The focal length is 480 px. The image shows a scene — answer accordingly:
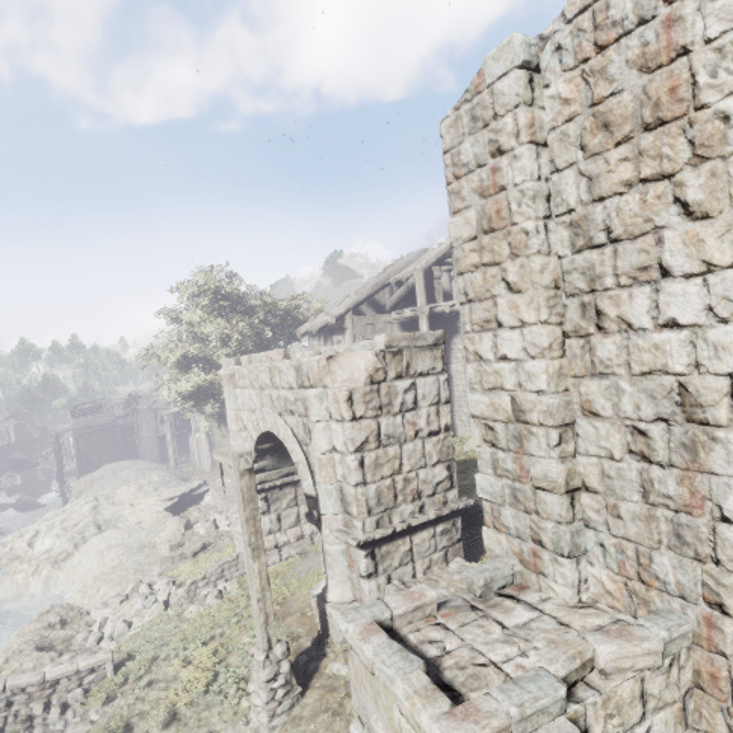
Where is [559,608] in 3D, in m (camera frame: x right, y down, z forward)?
(2.11, 2.66, 5.07)

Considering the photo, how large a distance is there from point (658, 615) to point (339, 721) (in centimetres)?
568

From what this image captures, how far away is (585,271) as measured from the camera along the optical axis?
489 centimetres

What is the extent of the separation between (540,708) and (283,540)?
11328mm

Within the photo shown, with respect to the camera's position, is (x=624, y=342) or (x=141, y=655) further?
(x=141, y=655)

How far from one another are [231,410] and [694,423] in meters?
12.7

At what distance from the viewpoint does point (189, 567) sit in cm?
1567

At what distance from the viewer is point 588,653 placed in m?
3.97

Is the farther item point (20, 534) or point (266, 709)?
point (20, 534)

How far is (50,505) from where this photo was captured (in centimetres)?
4581

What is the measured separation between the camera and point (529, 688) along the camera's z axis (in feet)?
11.7

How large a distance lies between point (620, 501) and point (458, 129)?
445 centimetres

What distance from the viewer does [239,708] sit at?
879 cm

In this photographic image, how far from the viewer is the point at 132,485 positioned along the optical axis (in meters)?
27.2

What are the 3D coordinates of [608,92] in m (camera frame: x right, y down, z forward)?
(2.15, -2.40, 4.55)

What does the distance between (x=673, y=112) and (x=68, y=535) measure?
2617 centimetres

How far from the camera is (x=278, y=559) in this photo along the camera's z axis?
1370cm

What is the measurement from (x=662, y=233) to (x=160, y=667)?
1288cm

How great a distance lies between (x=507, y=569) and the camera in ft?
18.4

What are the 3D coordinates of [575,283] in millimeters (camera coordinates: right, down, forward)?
(2113, -814, 5010)

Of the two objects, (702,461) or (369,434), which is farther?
(369,434)

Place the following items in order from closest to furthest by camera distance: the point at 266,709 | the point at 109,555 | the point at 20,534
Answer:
the point at 266,709
the point at 109,555
the point at 20,534

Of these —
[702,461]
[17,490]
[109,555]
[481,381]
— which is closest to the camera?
[702,461]
